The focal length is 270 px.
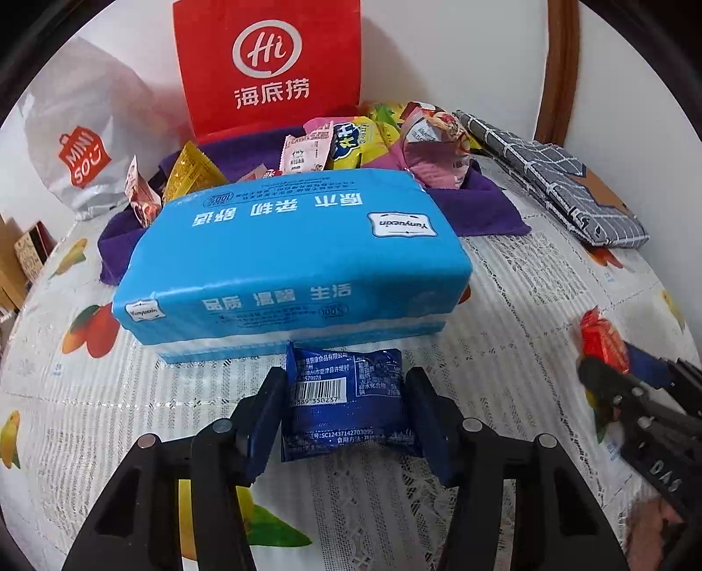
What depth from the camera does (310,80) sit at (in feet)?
0.790

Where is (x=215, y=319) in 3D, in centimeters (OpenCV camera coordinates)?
(-5.2, 0.6, 9.9)

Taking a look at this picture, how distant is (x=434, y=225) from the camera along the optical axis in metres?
0.107

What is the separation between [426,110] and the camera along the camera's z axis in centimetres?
15.2

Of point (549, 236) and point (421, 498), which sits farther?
point (549, 236)

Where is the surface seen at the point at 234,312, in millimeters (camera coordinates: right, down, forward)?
(-43, 3, 98)

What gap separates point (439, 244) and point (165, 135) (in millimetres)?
385

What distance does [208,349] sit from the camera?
117mm

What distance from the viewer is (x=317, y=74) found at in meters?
0.236

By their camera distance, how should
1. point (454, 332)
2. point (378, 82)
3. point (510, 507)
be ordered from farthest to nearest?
point (378, 82)
point (454, 332)
point (510, 507)

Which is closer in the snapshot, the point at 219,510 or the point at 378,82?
the point at 219,510

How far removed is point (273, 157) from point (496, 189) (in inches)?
9.99

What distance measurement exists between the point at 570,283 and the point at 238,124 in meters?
0.406

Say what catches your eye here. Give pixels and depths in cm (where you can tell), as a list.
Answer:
- blue tissue pack (289,259): 9.4 cm
- red paper bag (267,62)
- dark blue snack packet (346,400): 10.1 cm
- white plastic bag (83,145)

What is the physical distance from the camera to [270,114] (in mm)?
270

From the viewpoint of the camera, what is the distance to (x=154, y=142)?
24.2cm

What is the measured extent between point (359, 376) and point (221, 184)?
213 millimetres

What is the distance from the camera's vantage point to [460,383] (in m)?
0.123
